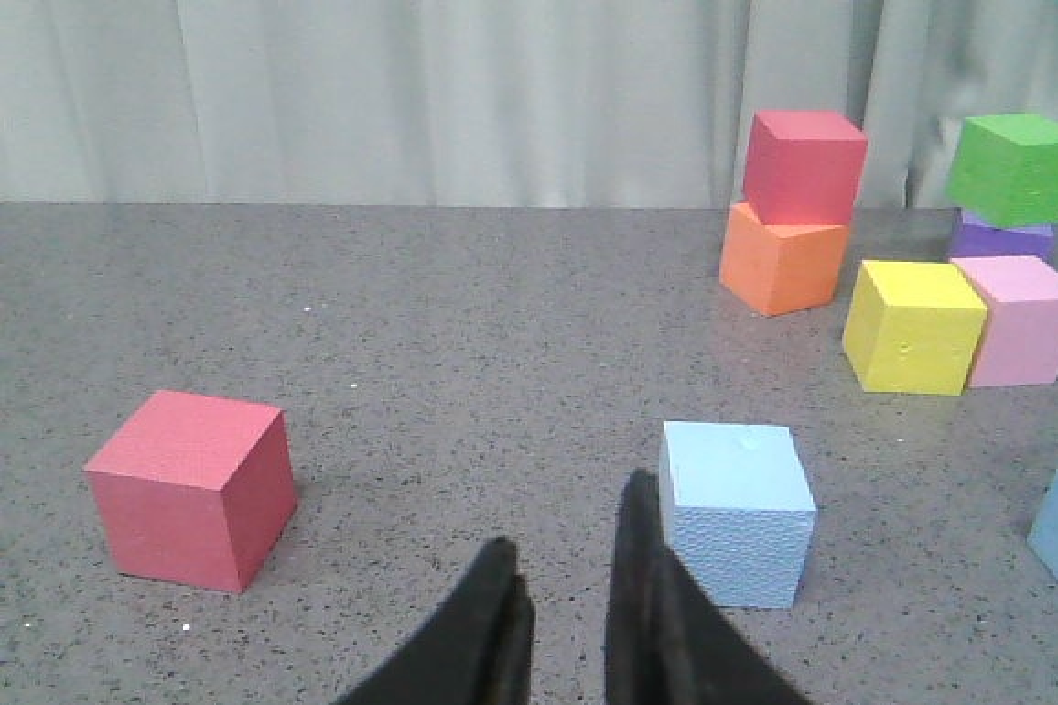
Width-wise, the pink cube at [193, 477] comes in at 9 centimeters.
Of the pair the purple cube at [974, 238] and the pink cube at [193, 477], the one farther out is the purple cube.
